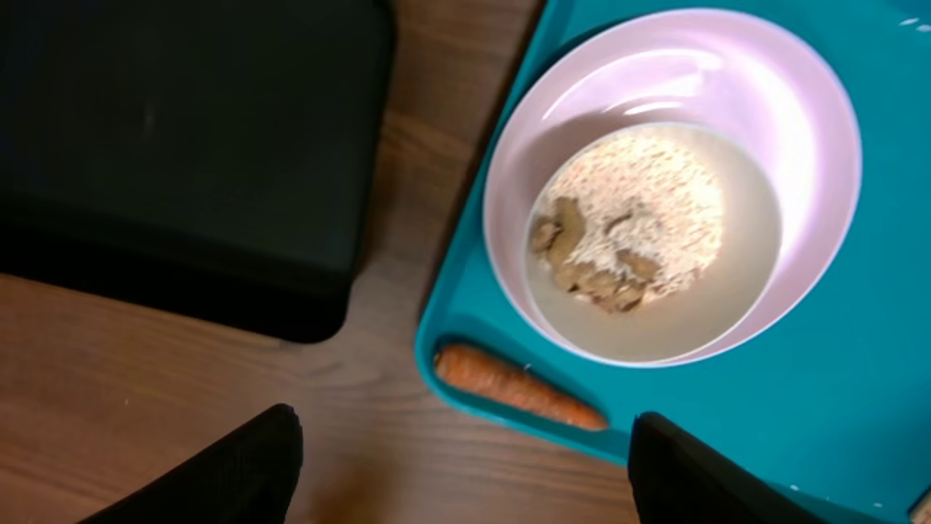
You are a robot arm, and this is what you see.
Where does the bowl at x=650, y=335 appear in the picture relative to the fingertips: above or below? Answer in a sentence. The bowl at x=650, y=335 appears above the fingertips in the picture.
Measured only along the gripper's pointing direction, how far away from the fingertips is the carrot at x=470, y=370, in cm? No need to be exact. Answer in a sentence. The along-axis distance from the fingertips to the carrot at x=470, y=370 works out to 15 centimeters.
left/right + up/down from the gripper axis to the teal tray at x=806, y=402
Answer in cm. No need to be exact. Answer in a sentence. The alignment correction needed for the teal tray at x=806, y=402 in the tool frame is 22 centimeters to the right and 14 centimeters down.
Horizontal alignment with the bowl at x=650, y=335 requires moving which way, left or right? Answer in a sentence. The side of the gripper that the bowl at x=650, y=335 is on is the right.
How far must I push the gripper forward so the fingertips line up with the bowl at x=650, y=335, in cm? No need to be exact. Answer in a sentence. The along-axis distance from the fingertips to the bowl at x=650, y=335 works out to 14 centimeters.
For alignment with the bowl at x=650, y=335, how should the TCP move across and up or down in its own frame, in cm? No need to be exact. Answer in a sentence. The sideways and vertical offset from the gripper's axis to the bowl at x=650, y=335 is 10 centimeters to the right and 7 centimeters down.
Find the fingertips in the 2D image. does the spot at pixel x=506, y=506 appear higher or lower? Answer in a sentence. In the 2D image, the spot at pixel x=506, y=506 appears lower than the fingertips.
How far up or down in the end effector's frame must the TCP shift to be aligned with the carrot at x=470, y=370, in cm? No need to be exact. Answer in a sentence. The gripper's vertical error to the carrot at x=470, y=370, expressed in its own frame, is 11 centimeters down.
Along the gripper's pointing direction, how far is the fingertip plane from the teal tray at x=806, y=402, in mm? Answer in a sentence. Measured along the approach axis, the fingertips are short of the teal tray at x=806, y=402 by 165 millimeters.
